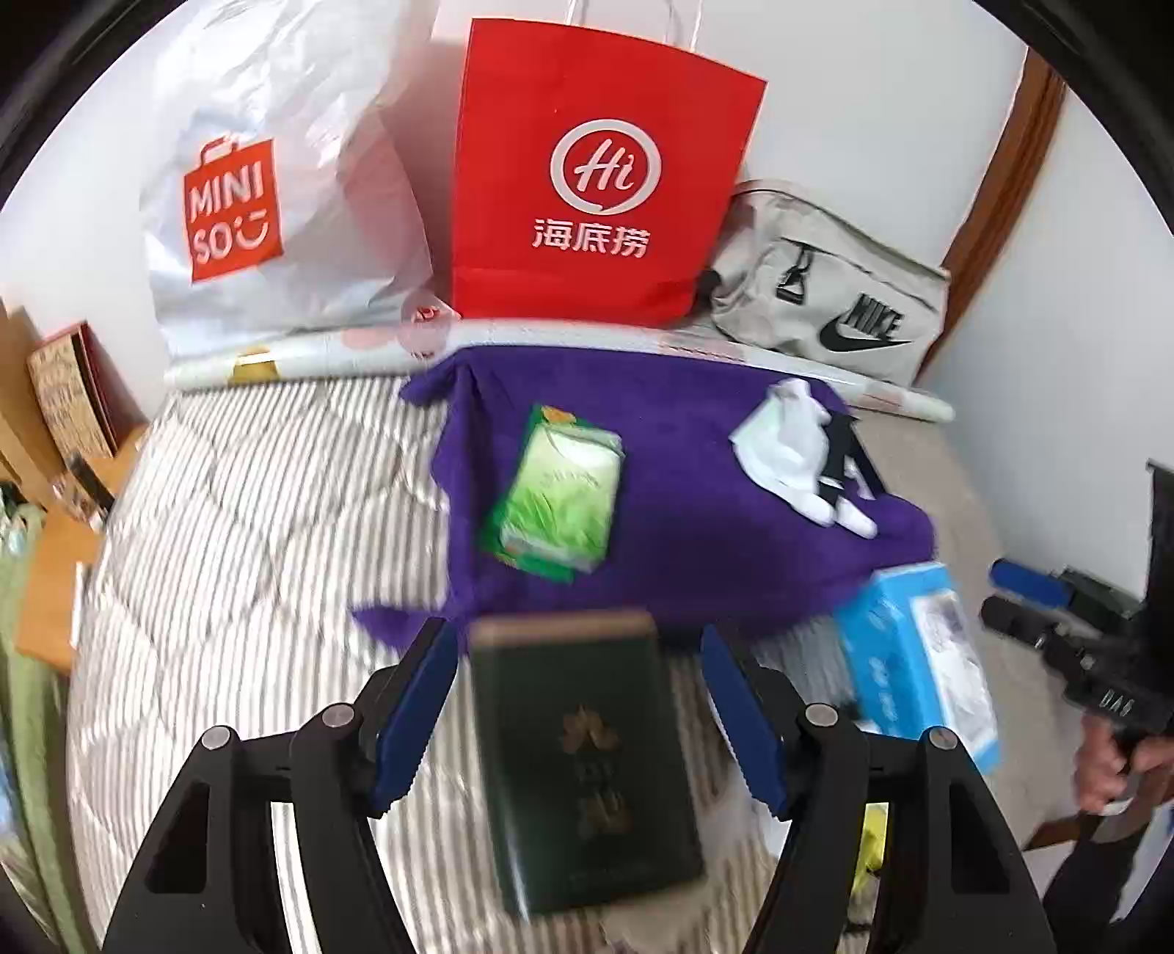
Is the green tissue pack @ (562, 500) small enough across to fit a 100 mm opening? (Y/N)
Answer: Y
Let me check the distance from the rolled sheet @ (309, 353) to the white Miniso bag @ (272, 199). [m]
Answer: 0.124 m
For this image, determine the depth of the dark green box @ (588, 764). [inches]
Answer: 5.7 in
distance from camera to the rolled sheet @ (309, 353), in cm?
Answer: 27.8 cm
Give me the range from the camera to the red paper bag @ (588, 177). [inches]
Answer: 10.9 in
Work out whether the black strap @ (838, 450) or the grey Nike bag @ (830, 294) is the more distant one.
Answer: the grey Nike bag
